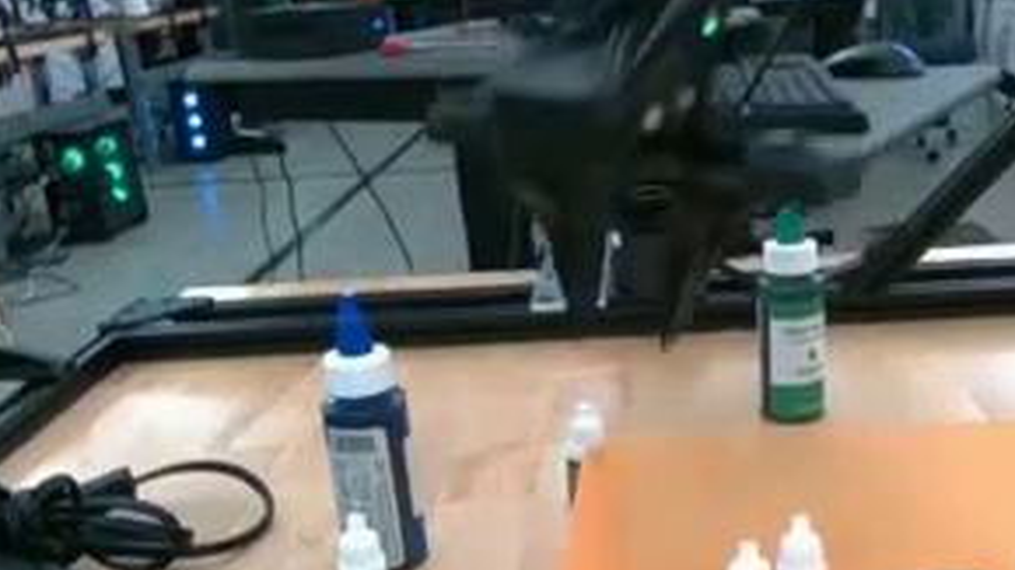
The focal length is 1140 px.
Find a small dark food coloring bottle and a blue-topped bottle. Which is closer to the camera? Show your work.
Small dark food coloring bottle: at (803, 547), depth ~ 40.5 cm
Blue-topped bottle: at (369, 410), depth ~ 45.2 cm
Compare the depths: 40.5 < 45.2
Closer to the camera: small dark food coloring bottle
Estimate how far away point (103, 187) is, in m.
3.761
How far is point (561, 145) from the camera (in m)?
0.407
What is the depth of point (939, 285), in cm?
74.1
